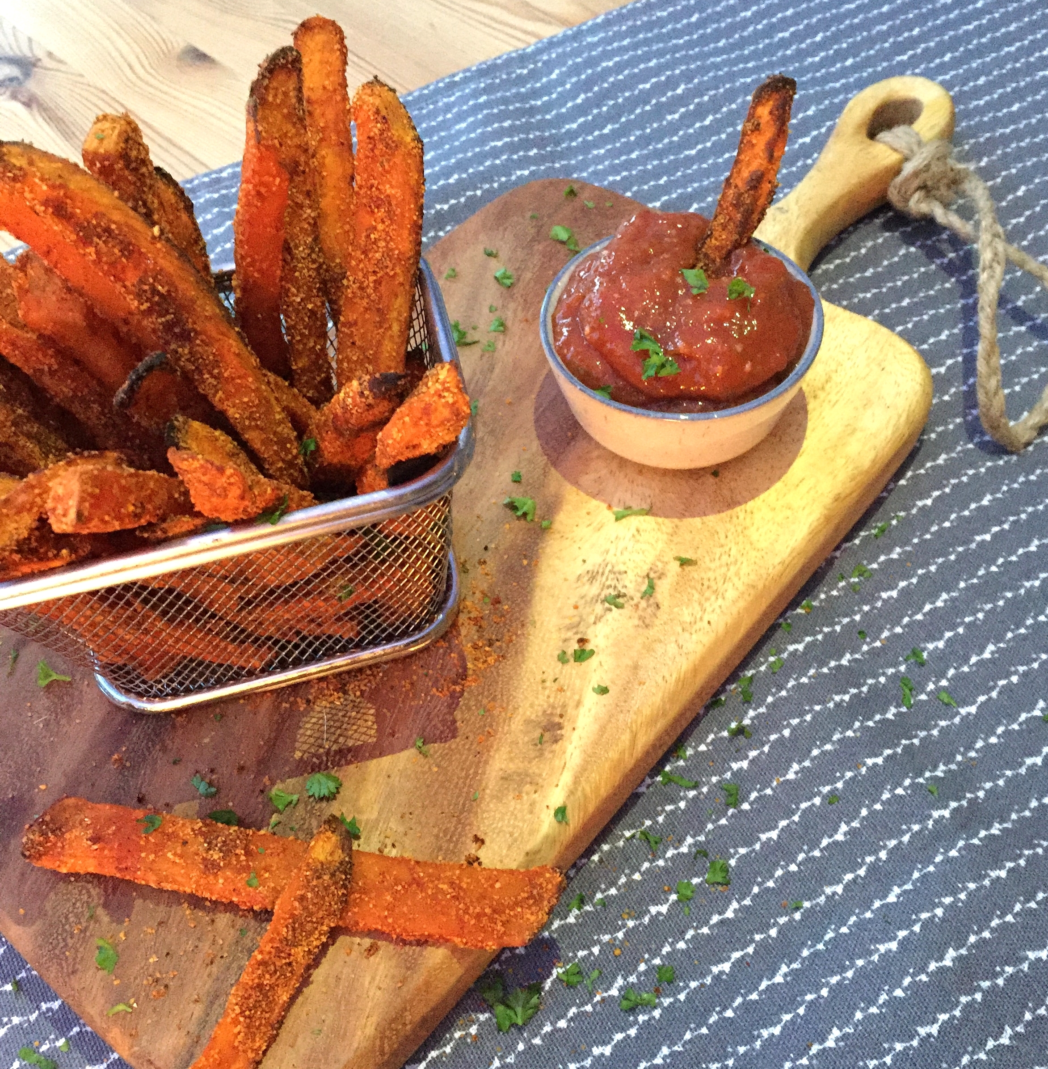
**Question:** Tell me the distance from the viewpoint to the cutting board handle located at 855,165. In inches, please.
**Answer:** 14.5 inches

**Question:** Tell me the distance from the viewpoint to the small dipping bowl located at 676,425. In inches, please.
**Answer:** 11.2 inches

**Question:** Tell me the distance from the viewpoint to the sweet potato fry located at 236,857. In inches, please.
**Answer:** 10.2 inches

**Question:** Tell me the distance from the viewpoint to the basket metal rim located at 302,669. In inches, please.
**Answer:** 11.3 inches

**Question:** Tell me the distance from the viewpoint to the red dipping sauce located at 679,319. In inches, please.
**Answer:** 11.0 inches

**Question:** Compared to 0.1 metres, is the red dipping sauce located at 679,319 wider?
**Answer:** Nope

